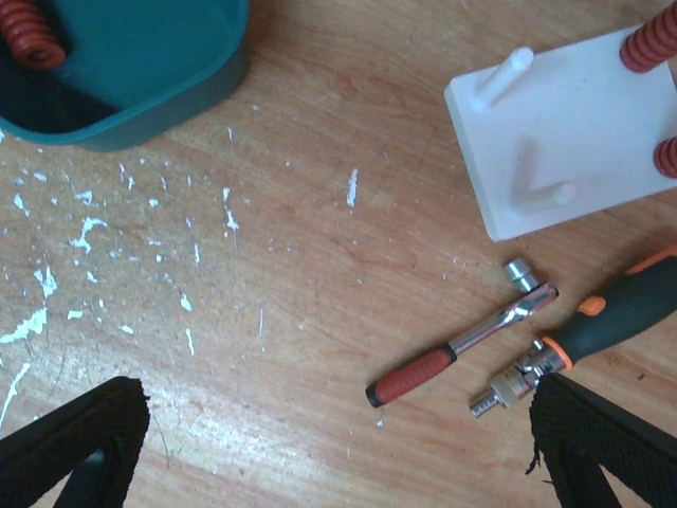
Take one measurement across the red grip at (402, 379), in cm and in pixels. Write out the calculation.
Real size ≈ 6.5 cm
Endpoints: (369, 398), (453, 352)
Apparent size = √((453 − 369)² + (398 − 352)²) = 96 px
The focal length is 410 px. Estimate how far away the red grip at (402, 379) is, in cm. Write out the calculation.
Depth = focal length × real size ÷ apparent size = 410 × 6.5 ÷ 96 = 27.8 cm
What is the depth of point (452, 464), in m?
0.295
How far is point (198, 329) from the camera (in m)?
0.289
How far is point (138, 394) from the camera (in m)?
0.094
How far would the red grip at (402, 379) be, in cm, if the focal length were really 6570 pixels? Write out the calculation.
Depth = focal length × real size ÷ apparent size = 6570 × 6.5 ÷ 96 = 444.8 cm
